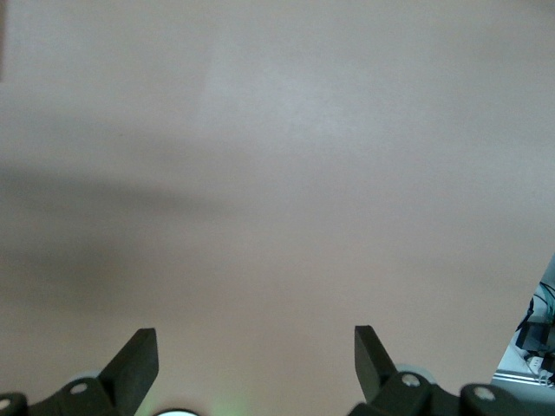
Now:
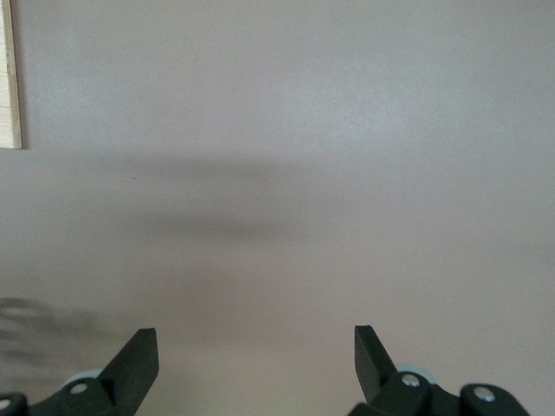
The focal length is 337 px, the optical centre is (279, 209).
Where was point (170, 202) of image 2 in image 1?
[154, 164]
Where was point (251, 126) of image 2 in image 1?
[247, 106]
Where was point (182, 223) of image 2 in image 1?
[162, 187]
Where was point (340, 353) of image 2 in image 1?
[290, 323]
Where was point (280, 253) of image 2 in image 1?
[252, 228]
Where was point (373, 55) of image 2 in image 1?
[364, 66]
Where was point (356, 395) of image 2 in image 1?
[298, 362]
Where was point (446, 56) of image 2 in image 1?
[421, 81]
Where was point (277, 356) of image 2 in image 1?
[233, 323]
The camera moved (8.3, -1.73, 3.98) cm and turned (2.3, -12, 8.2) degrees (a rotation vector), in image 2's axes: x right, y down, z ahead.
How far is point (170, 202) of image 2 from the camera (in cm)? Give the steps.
In image 1: (154, 164)
Lens distortion: small
With the camera's turn undone = (154, 164) rotated by (-2.3, 12, -8.2) degrees = (226, 192)
Shift in x = 226 - 170 = 56 px
Pixels from centre = 226 - 279 = -53 px
Depth = (focal length × move right - pixels from centre × move ahead) / shift = (337 × 8.3 - (-53) × 3.98) / 56 = (2797.1 - (-210.94)) / 56 = 3008.04 / 56 = 53.7 cm
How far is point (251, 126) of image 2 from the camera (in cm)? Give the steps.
In image 1: (247, 106)
Lens distortion: small
With the camera's turn undone = (247, 106) rotated by (-2.3, 12, -8.2) degrees = (304, 121)
Shift in x = 304 - 251 = 53 px
Pixels from centre = 304 - 279 = 25 px
Depth = (focal length × move right - pixels from centre × move ahead) / shift = (337 × 8.3 - 25 × 3.98) / 53 = (2797.1 - 99.5) / 53 = 2697.6 / 53 = 50.9 cm
